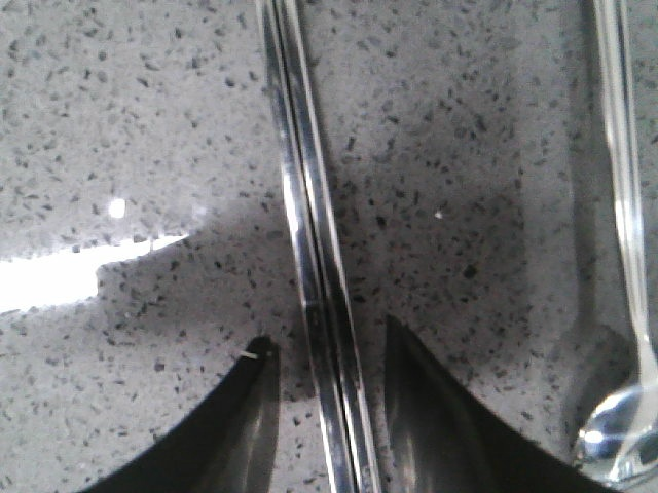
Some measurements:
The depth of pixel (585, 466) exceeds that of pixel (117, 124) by 0.033 m.
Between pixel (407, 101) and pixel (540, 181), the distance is 0.039 m.
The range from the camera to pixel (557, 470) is 0.064 m.
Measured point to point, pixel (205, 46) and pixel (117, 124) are 0.026 m apart.
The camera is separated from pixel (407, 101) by 0.119 m.
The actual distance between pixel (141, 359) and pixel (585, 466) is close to 0.128 m.
